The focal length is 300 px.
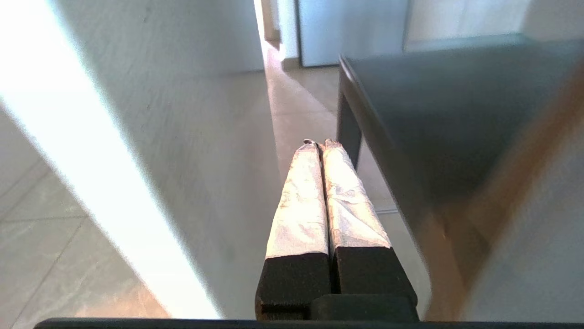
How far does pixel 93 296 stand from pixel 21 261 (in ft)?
1.093

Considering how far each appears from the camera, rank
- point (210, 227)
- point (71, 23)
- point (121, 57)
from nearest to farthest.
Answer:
1. point (71, 23)
2. point (121, 57)
3. point (210, 227)

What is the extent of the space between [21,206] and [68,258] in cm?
42.2

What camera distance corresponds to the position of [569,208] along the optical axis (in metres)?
0.130

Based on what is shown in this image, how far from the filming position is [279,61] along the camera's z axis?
2.121 meters

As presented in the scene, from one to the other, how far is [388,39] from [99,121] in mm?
1962

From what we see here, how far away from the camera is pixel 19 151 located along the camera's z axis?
46.65 inches

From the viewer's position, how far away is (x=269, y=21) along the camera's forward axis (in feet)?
7.597

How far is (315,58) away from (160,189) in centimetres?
188.3

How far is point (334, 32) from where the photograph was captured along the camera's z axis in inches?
70.55

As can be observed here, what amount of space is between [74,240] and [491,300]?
1207mm

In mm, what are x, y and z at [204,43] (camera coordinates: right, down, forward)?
(-78, -109, 259)

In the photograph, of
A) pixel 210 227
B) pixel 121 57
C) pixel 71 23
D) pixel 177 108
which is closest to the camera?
pixel 71 23

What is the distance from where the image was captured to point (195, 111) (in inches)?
8.92

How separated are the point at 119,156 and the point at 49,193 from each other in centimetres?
140.1

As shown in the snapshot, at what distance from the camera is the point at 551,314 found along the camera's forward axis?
186mm

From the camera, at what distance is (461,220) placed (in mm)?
187

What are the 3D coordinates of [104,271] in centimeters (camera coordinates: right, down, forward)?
(-57.7, 31.3, 90.5)

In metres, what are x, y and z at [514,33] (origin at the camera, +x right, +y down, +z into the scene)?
(1.419, -0.868, 1.899)

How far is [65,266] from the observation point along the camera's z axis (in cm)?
93.0

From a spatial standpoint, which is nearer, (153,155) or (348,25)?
(153,155)

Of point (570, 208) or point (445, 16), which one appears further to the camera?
point (445, 16)

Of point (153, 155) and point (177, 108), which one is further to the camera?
point (177, 108)
